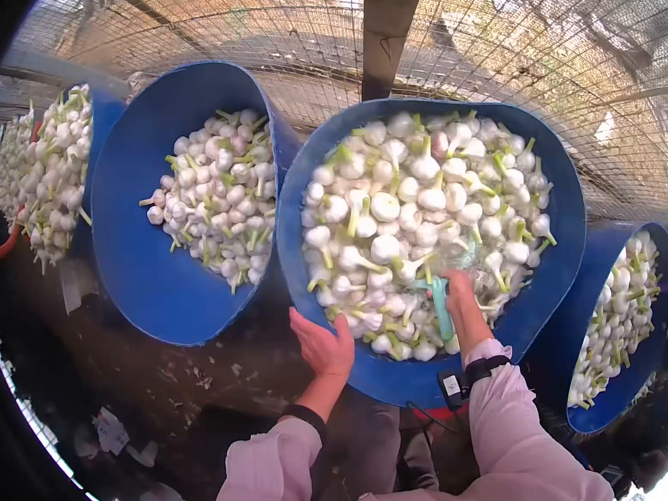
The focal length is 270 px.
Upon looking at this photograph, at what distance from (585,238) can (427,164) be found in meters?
0.362

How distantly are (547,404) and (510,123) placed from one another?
0.727 m

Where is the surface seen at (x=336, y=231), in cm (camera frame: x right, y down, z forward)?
(0.4, -3.6, 49.7)

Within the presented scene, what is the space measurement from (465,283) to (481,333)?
0.352ft

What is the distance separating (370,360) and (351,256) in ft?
0.811

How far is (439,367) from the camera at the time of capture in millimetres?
540

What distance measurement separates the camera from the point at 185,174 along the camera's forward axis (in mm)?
622

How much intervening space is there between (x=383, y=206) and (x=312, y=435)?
0.384m

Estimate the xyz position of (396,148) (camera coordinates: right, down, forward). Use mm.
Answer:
(111, -185, 446)

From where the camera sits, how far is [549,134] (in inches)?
13.70

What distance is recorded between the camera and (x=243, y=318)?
980 mm

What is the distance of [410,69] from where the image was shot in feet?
1.073

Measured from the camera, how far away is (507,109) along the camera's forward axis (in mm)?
359

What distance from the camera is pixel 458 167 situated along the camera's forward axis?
44.2 cm

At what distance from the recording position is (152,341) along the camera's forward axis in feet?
3.519

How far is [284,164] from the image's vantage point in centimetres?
42.2

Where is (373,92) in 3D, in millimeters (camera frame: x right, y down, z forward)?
(64, -281, 410)

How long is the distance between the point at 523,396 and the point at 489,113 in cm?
48.4
